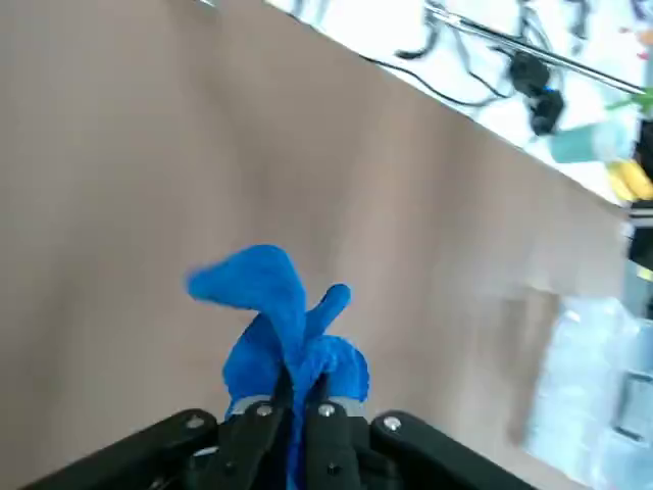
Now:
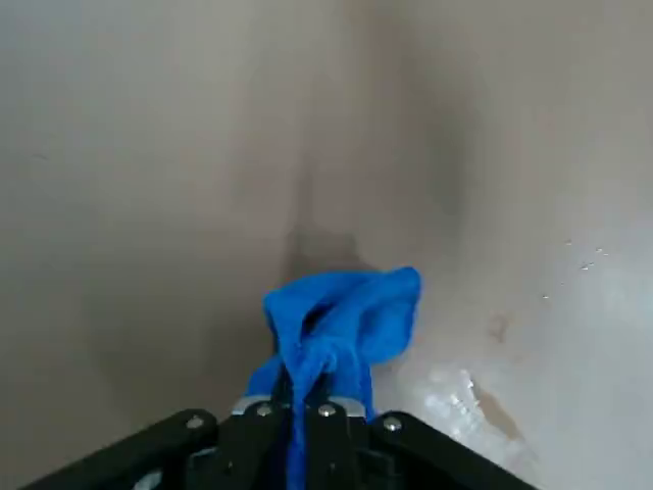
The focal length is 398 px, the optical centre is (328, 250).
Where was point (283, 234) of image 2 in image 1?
[125, 196]
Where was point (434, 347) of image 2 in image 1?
hidden
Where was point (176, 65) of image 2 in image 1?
[62, 93]
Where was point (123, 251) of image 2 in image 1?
[22, 195]
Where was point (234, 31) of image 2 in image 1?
[101, 77]
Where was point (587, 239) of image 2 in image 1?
[330, 220]
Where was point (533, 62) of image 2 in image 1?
[297, 113]
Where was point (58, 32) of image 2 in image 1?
out of view
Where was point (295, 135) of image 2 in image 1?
[137, 140]
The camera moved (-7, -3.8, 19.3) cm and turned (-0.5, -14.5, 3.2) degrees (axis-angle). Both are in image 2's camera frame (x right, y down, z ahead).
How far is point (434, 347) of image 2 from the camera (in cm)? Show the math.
Match in image 1: hidden, so can't triangulate
Depth ≈ 25.2 cm
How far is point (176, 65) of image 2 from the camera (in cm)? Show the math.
Match in image 1: (62, 93)
Lens distortion: small
Corrected for the turn = (62, 93) rotated by (0.5, 14.5, -3.2) degrees = (181, 119)
Disparity in y = 119 − 65 = 54 px
Pixels from centre = 119 − 250 = -131 px
Depth = (focal length × move down − pixels from centre × move ahead) ÷ disparity = (398 × (-3.8) − (-131) × 19.3) ÷ 54 = (-1512.4 − (-2528.3)) ÷ 54 = 1015.9 ÷ 54 = 18.8 cm
